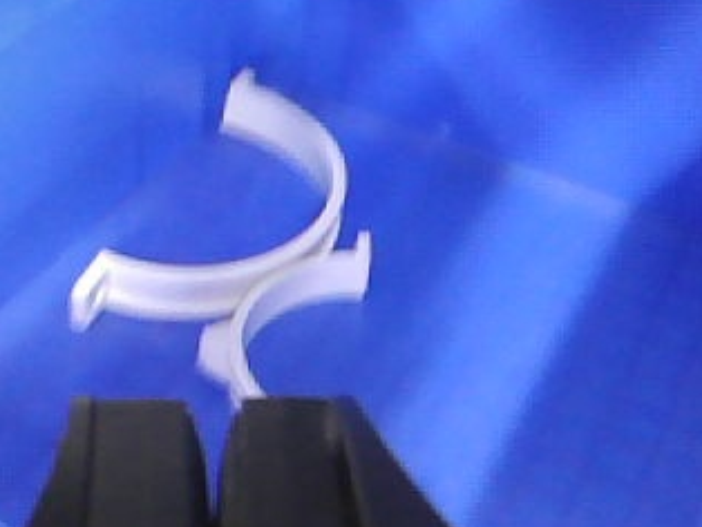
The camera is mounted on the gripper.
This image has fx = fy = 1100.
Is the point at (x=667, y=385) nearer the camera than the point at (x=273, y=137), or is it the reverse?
point at (x=667, y=385)

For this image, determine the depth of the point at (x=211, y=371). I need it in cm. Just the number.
46.9

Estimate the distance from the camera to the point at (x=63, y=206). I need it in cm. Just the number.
49.9

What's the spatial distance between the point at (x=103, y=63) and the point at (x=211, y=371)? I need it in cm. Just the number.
14.6

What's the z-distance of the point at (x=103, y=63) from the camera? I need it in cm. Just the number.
48.3

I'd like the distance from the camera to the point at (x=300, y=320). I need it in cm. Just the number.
50.5

